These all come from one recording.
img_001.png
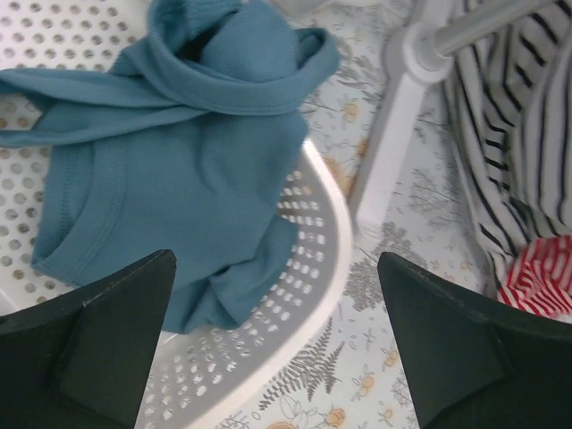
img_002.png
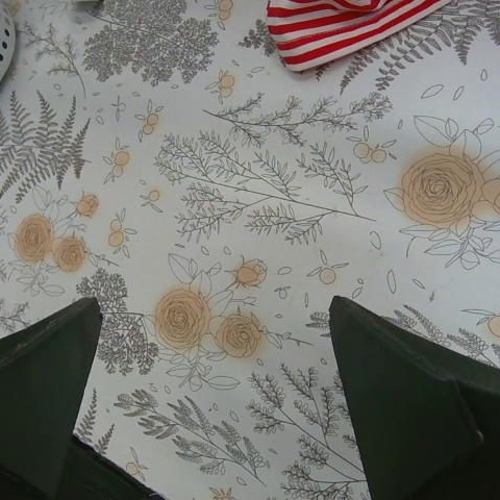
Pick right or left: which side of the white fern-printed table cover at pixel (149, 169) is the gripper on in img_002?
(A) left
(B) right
(B) right
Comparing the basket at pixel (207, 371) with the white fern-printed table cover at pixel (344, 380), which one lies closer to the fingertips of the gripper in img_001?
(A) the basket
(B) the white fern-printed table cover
(A) the basket
